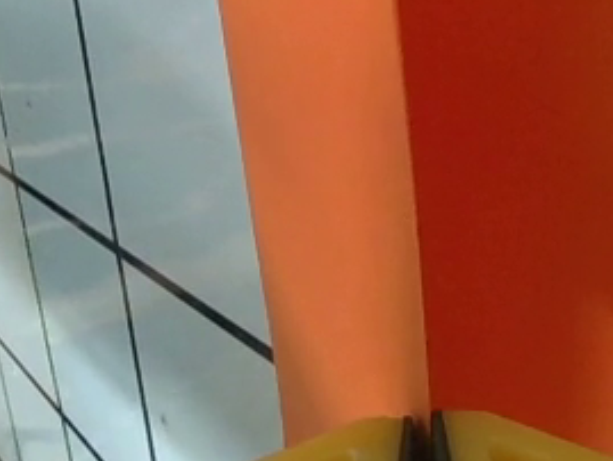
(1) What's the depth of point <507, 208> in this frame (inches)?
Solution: 4.1
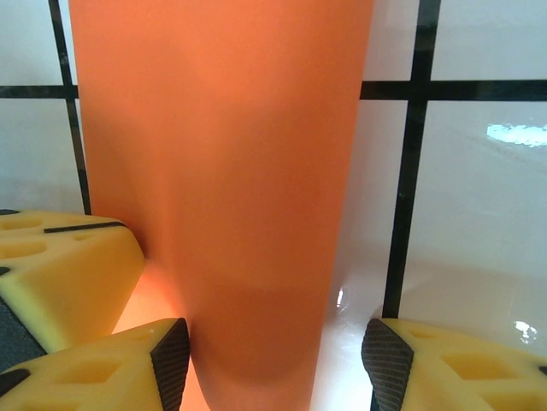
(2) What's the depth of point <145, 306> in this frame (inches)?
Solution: 4.5
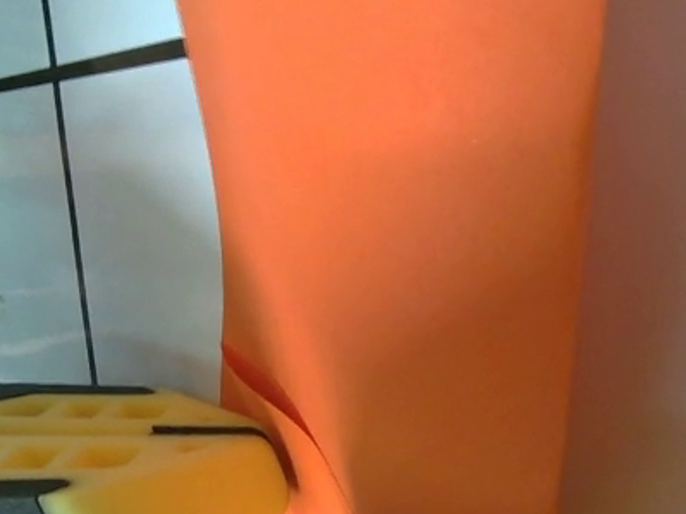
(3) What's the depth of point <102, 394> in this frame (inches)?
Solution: 5.9
